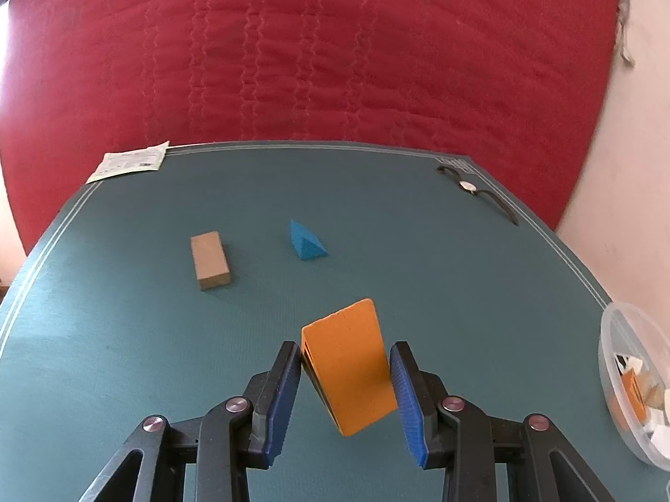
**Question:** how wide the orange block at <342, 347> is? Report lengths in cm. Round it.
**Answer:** 3 cm

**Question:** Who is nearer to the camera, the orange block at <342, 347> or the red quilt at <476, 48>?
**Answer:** the orange block

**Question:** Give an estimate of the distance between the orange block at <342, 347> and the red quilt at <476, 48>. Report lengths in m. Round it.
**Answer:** 0.65 m

